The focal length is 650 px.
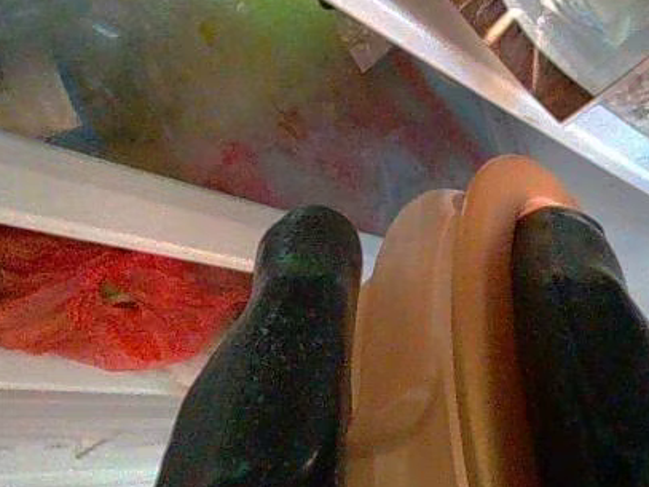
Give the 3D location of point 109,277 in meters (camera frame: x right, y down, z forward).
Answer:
(-0.128, 0.019, 0.400)

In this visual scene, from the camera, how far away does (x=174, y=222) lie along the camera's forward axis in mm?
267

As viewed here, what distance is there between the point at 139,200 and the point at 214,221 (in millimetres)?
33

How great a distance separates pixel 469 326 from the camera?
76 millimetres

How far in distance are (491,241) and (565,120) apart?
0.310ft

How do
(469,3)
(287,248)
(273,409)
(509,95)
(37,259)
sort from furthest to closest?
(37,259), (509,95), (469,3), (287,248), (273,409)

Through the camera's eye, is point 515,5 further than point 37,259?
No

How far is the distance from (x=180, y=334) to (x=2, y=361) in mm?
104

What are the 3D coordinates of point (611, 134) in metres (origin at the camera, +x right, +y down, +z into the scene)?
(0.101, -0.038, 0.218)

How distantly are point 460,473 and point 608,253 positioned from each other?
0.113ft

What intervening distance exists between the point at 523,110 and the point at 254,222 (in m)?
0.141

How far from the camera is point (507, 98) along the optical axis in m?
0.182

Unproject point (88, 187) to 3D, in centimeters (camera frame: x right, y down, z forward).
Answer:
(-8.8, -2.1, 24.9)

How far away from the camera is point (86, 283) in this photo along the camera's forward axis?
400 millimetres

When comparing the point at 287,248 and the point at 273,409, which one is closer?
the point at 273,409

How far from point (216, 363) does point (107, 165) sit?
0.681 feet

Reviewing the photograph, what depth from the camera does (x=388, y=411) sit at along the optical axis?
79 millimetres

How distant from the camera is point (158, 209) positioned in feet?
0.865

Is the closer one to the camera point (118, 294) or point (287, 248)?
point (287, 248)

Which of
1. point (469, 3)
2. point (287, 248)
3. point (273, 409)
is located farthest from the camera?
point (469, 3)

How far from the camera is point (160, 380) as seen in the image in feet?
1.480

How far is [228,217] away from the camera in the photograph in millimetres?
285

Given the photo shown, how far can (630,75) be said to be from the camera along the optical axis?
0.505 feet
